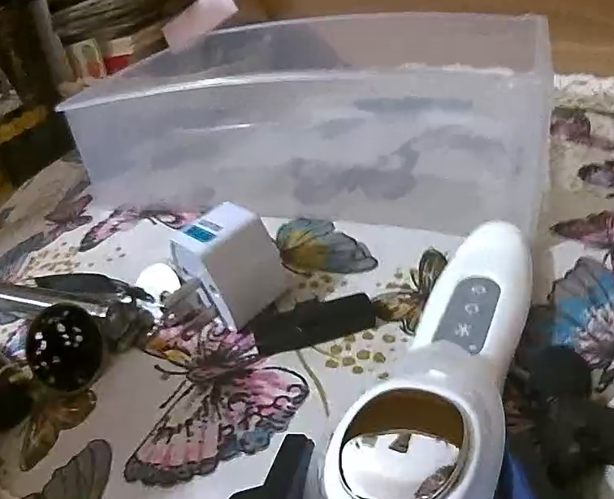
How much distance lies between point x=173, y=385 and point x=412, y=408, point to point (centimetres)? 10.1
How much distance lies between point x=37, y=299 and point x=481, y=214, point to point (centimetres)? 20.3
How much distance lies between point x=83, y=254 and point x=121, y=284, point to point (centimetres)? 7.2
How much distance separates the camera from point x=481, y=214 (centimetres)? 19.7
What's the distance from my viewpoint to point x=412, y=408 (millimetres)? 95
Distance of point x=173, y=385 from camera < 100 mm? No.
